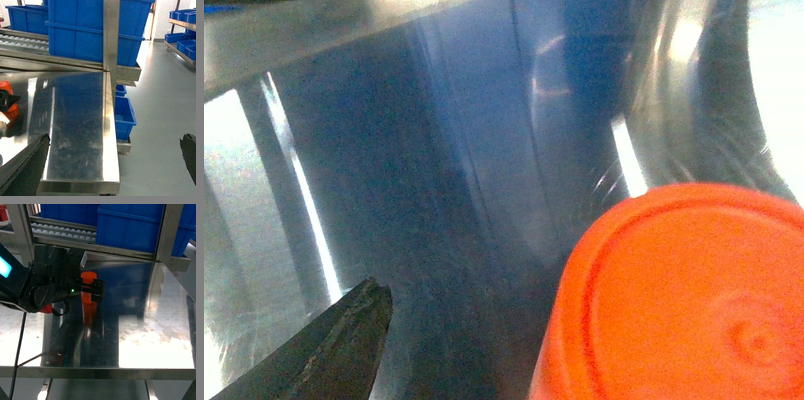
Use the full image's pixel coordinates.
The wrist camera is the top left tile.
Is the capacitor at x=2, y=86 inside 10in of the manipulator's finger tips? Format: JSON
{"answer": false}

